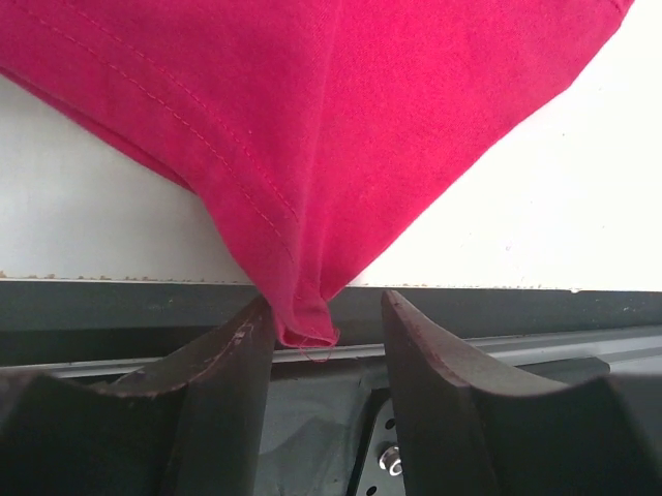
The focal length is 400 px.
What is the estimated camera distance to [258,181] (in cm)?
11.3

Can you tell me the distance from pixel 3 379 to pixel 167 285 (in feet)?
0.334

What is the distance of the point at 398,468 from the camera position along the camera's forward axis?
0.213 metres

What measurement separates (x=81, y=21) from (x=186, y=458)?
0.332 feet

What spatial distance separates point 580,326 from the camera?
0.915ft

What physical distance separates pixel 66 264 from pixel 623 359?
1.187ft

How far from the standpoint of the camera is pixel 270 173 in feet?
0.373

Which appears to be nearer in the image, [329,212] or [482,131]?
[329,212]

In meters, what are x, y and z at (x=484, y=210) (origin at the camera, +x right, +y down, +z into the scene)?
(0.071, -0.020, 0.187)

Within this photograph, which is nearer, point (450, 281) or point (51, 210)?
point (51, 210)

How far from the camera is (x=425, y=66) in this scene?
14.4 centimetres

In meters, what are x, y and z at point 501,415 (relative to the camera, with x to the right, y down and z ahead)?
(0.020, 0.020, 0.048)

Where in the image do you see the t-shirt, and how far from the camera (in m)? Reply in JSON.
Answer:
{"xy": [311, 155], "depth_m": 0.117}

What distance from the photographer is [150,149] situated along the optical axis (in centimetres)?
11.2

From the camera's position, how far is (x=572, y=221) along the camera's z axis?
22.0 cm

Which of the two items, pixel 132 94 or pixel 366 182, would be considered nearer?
pixel 132 94

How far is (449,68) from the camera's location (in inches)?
5.84

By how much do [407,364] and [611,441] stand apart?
74mm
